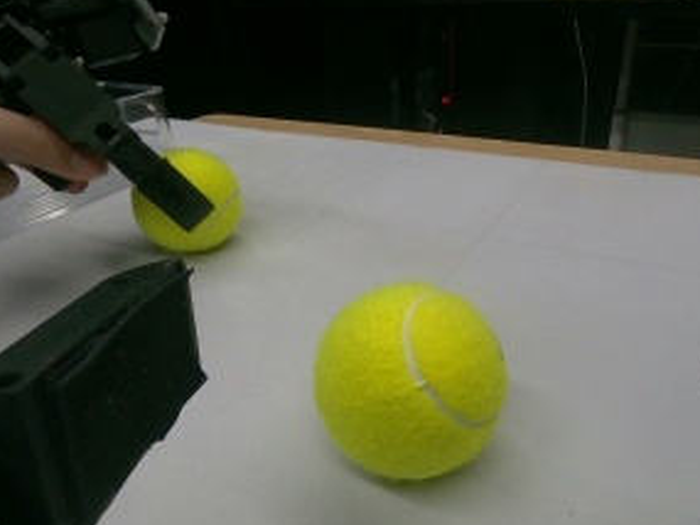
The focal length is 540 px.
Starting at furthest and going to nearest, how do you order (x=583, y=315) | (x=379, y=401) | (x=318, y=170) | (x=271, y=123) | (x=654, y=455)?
(x=271, y=123)
(x=318, y=170)
(x=583, y=315)
(x=654, y=455)
(x=379, y=401)

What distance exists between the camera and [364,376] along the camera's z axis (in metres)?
0.160

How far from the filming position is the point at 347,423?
0.165 metres

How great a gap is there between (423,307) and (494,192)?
0.254 metres

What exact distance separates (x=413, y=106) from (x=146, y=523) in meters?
1.923

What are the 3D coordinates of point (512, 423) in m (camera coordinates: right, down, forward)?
(0.064, 0.063, 0.204)

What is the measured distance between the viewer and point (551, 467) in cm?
18.3

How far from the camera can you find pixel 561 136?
164.1 centimetres

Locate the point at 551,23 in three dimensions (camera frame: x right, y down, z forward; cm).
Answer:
(60.7, -72.3, 154.2)

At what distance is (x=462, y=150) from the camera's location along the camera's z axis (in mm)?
512

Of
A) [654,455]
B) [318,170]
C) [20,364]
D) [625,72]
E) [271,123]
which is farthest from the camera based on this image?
[625,72]

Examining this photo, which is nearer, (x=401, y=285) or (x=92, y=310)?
(x=92, y=310)

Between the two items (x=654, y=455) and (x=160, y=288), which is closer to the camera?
(x=160, y=288)

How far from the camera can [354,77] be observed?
1535 mm

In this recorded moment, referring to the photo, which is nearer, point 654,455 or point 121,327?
point 121,327

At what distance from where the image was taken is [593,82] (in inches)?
58.77

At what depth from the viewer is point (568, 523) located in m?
0.164

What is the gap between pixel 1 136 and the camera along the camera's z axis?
27.4 centimetres

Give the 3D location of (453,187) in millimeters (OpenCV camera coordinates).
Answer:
(81, -59, 412)

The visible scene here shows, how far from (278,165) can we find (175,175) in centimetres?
19.4

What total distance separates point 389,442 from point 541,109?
1.722 meters

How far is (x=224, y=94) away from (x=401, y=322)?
4.261ft

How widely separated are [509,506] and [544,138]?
1.711m
